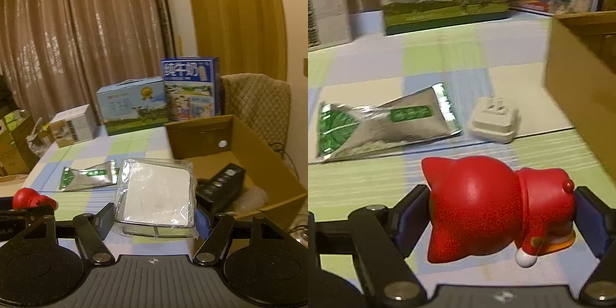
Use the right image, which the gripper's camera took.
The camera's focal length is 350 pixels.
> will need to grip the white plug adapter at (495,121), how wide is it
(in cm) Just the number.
7.0
